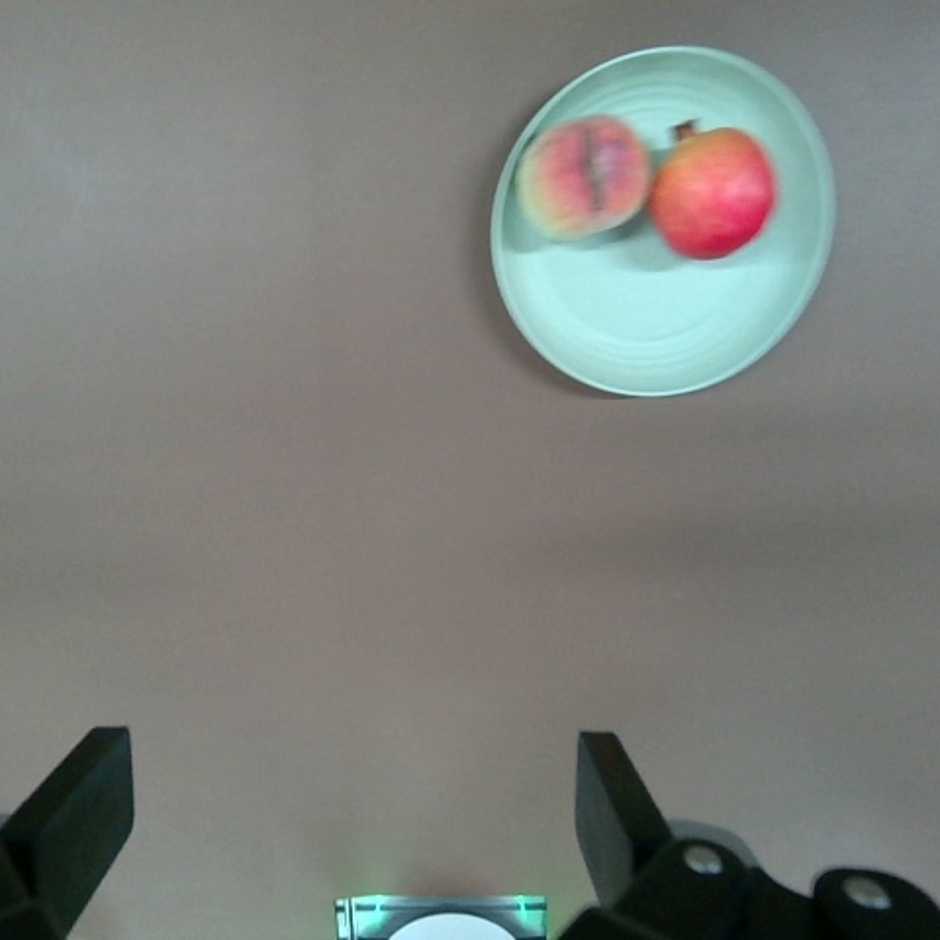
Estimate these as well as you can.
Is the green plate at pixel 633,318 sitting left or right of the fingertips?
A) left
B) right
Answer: B) right
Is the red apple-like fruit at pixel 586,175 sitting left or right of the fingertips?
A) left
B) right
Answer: B) right
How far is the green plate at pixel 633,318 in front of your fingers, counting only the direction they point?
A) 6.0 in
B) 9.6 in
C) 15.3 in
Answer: C) 15.3 in
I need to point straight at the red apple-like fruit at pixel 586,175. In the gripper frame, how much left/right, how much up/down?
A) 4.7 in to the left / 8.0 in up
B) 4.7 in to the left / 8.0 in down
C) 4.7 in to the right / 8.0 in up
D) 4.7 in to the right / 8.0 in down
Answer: C) 4.7 in to the right / 8.0 in up
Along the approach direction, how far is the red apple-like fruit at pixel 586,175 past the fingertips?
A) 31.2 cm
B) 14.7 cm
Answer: A) 31.2 cm
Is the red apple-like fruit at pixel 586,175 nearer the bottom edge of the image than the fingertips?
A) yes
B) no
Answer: B) no
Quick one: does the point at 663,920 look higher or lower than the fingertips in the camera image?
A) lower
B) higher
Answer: A) lower
